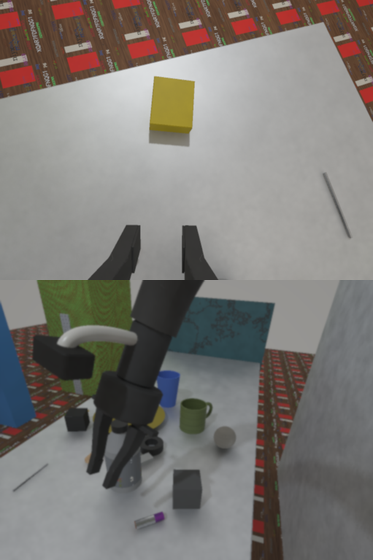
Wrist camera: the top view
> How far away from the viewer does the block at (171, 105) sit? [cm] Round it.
28
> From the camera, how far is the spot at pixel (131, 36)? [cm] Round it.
109
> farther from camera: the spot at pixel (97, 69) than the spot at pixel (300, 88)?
Yes
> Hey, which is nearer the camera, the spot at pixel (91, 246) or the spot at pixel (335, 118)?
spot at pixel (91, 246)
